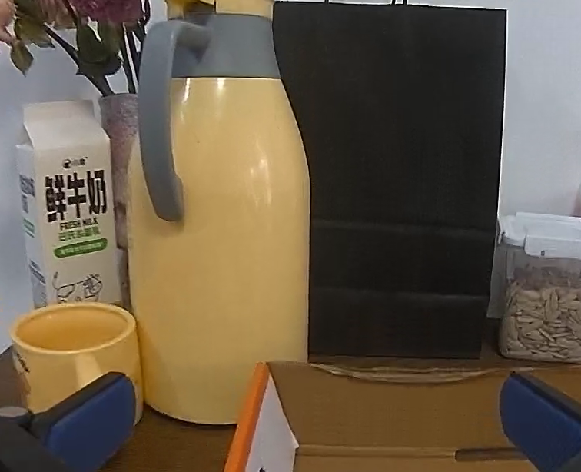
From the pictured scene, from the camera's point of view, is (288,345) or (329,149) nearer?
(288,345)

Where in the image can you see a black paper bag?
[402,181]

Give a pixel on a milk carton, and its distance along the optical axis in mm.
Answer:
(66, 206), 471 mm

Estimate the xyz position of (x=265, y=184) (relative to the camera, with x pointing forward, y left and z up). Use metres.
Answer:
(0.391, 0.017, 0.035)

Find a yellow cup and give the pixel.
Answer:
(73, 351)

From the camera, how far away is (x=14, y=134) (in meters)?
0.646

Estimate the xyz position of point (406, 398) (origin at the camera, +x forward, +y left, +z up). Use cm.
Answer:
(36.2, -7.6, -10.7)

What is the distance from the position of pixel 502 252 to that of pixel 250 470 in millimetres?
357

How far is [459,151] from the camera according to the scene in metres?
0.491

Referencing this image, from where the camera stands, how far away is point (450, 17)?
46.6 centimetres

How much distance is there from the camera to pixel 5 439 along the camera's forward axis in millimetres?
84

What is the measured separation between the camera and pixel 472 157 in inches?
19.29

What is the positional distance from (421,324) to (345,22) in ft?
0.943

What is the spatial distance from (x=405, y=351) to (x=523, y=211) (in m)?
0.221

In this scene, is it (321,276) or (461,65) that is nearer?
(461,65)

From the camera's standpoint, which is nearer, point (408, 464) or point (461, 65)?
point (408, 464)

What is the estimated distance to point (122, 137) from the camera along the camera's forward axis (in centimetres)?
50.0

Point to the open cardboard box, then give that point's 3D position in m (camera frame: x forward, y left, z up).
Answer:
[384, 418], at (0.366, -0.062, -0.122)

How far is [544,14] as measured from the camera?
0.558m

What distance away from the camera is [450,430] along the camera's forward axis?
1.197 feet

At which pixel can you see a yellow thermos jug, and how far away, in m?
[232,214], 0.381 m

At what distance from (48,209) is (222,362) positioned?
0.204 metres
